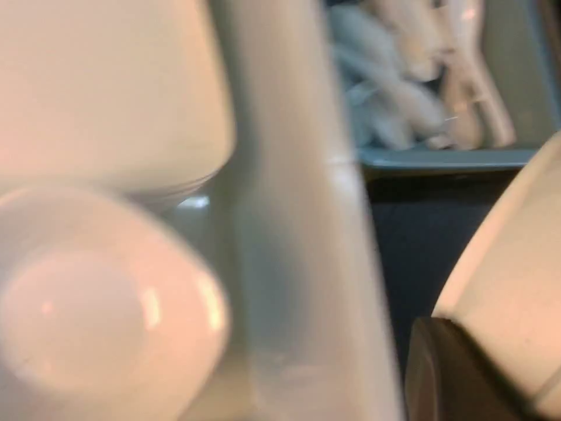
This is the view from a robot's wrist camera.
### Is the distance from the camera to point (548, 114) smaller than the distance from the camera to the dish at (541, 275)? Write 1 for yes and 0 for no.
0

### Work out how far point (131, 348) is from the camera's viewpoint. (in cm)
Point (131, 348) sits about 27.6 cm away.

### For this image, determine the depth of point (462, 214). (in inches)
The camera is 20.7 in from point (462, 214).

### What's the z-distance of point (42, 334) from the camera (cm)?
Estimated at 26.3 cm.

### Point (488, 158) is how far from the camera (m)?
0.443 m, roughly.

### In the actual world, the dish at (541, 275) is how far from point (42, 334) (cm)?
Around 24.5 cm, point to point.

